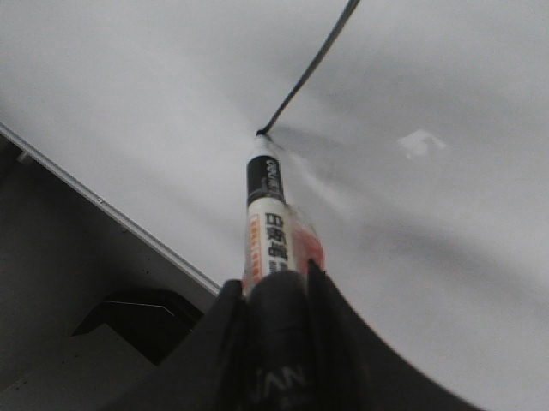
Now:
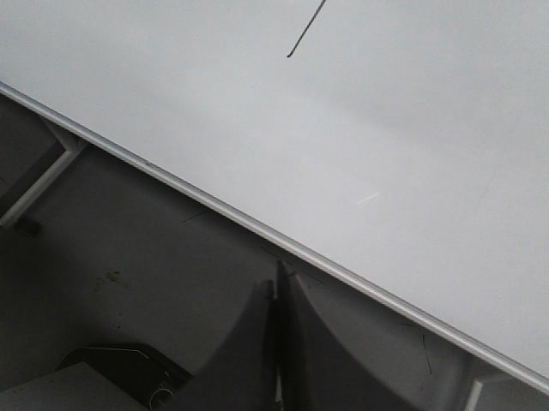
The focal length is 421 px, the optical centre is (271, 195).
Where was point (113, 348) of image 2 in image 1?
[137, 304]
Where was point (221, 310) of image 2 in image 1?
hidden
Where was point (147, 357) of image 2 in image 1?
[170, 315]
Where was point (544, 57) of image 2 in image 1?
out of view
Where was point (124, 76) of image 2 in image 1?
[41, 94]
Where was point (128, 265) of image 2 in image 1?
hidden
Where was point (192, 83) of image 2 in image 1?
[126, 127]
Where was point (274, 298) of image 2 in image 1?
on the gripper
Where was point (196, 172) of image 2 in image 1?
[159, 230]
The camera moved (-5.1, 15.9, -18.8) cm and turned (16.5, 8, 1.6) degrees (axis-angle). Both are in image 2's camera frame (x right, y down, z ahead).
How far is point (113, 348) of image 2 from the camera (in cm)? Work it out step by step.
In image 1: (137, 304)
Lens distortion: small
With the camera's turn undone = (137, 304) rotated by (-16.5, -8, -1.6) degrees = (50, 466)
Parallax in y = 466 - 348 = 118 px
Pixels from centre = 466 - 195 = 271 px
Depth = (focal length * move down - pixels from centre * move ahead) / parallax = (421 * 15.9 - 271 * (-18.8)) / 118 = (6693.9 - (-5094.8)) / 118 = 11788.7 / 118 = 99.9 cm
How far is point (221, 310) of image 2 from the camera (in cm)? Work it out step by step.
In image 1: hidden, so can't triangulate
Depth ≈ 115.0 cm
